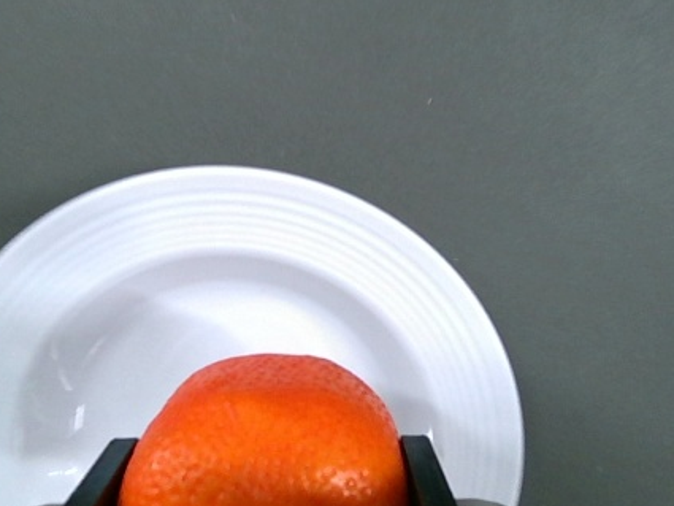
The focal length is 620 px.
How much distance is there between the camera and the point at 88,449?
0.241m

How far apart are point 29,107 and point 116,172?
4.1cm

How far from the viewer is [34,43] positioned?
0.746 feet

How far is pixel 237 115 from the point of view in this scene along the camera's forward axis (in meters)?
0.236

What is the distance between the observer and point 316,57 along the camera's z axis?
0.233 metres

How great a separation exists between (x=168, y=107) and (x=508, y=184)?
0.136m

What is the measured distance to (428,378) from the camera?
0.772 ft

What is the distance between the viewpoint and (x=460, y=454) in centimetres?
24.1

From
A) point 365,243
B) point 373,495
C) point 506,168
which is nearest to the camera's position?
point 373,495

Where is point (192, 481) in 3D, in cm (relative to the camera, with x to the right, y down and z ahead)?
(-2.9, 4.5, 12.0)

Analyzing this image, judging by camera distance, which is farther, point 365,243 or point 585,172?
point 585,172

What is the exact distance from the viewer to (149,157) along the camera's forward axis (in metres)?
0.237

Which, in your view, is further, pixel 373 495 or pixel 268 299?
pixel 268 299

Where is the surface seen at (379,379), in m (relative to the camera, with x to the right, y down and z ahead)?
(0.017, 0.050, 0.241)

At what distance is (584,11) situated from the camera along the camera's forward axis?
0.236 m

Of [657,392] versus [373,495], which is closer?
[373,495]

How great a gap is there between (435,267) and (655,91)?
0.112 meters

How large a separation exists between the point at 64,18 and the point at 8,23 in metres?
0.021

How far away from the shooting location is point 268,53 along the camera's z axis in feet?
0.762

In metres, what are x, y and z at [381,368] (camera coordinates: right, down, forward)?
(0.017, 0.045, 0.239)

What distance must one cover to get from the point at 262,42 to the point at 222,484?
0.168m

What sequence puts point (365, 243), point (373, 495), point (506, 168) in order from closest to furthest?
point (373, 495) < point (365, 243) < point (506, 168)

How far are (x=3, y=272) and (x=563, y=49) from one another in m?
0.223
